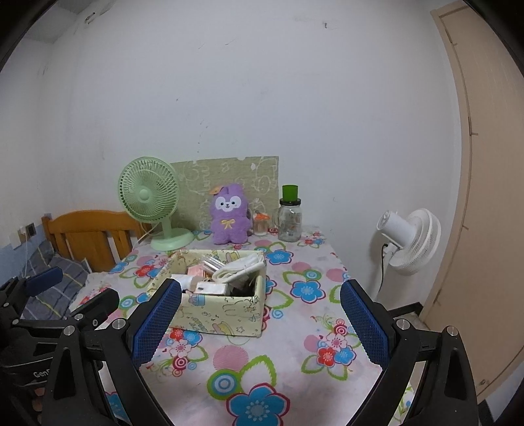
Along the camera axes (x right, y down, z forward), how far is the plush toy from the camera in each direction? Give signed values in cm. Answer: -10.5, -3.2, 67.5
